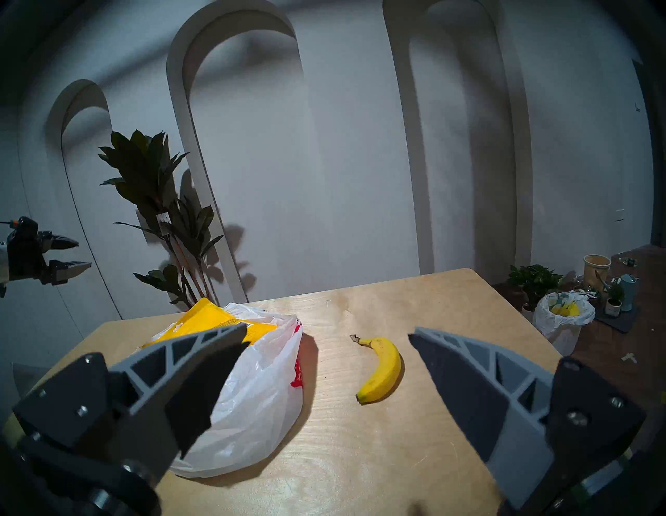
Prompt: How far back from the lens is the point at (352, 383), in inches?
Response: 15.0 in

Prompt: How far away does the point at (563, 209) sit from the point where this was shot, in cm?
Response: 146.0 cm

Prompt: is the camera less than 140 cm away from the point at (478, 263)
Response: no

